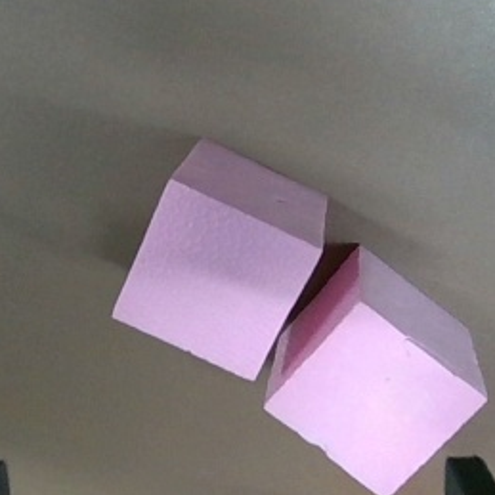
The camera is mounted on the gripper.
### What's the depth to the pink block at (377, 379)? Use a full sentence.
Judging by eye, the pink block at (377, 379) is 10.7 inches from the camera.

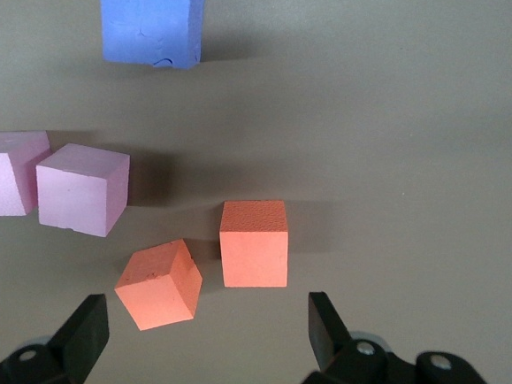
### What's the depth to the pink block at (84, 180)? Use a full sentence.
Judging by eye, the pink block at (84, 180) is 11.2 inches from the camera.

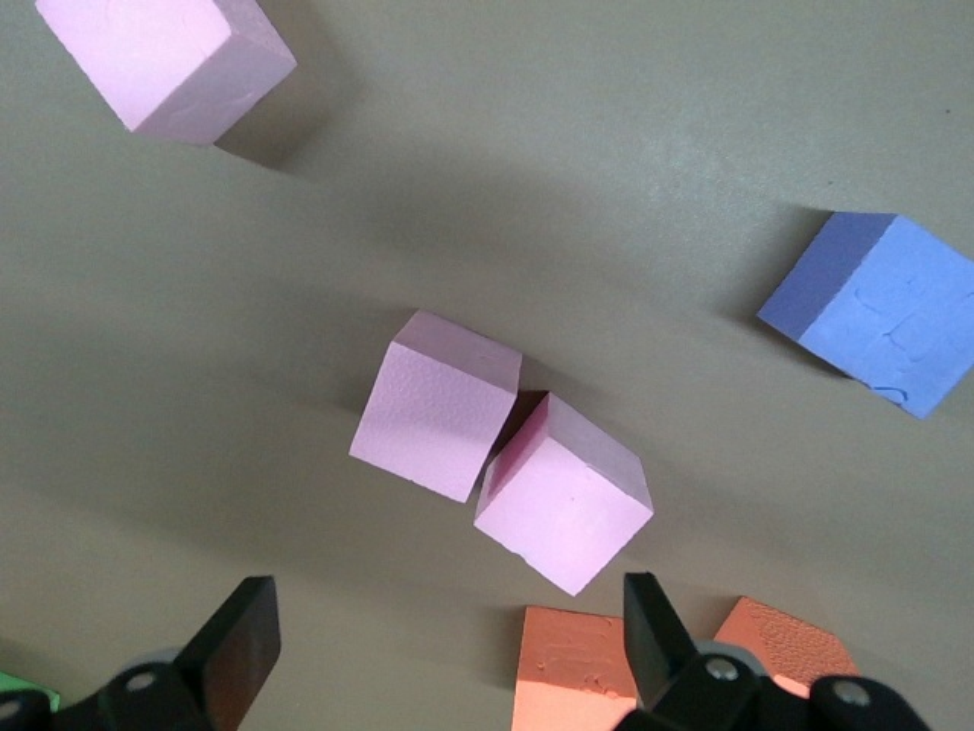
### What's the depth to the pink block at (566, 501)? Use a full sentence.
Judging by eye, the pink block at (566, 501) is 10.5 inches from the camera.

